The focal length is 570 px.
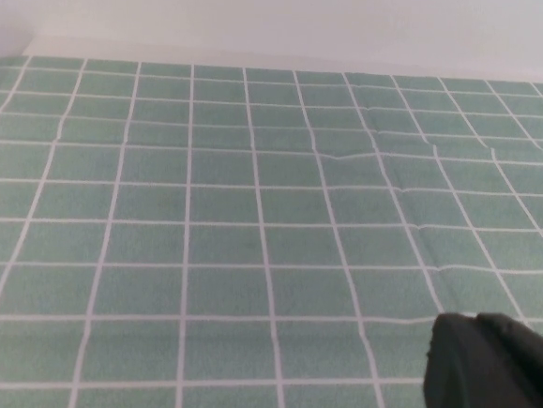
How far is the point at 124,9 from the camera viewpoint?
62.4 cm

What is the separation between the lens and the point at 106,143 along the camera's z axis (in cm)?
50.8

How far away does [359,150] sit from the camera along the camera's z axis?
1.794 ft

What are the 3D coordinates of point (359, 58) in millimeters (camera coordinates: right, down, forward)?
(105, -173, 687)

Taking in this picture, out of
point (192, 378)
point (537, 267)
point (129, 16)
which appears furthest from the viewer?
point (129, 16)

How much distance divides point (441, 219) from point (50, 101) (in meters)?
0.386

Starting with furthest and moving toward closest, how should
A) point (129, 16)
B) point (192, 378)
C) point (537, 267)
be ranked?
point (129, 16)
point (537, 267)
point (192, 378)

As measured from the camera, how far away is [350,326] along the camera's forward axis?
1.188ft

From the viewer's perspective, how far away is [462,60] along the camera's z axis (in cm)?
70.3

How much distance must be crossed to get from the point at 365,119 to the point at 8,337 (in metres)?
0.405

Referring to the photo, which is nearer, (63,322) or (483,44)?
(63,322)

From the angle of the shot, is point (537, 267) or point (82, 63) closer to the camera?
point (537, 267)

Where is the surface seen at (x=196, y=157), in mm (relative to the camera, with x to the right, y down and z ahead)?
(-67, -42, 505)

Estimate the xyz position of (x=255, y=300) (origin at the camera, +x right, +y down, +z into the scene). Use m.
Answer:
(-0.010, 0.064, 0.371)

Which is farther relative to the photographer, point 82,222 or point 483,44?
point 483,44

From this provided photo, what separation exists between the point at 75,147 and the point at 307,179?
0.671ft

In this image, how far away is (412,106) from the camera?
0.639m

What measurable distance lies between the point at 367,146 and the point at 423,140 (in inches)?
2.54

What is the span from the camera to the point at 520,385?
0.085 m

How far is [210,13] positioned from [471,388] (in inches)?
23.97

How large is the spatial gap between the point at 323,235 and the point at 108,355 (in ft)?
0.605

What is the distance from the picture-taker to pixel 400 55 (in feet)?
2.267

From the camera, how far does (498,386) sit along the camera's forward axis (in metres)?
0.084
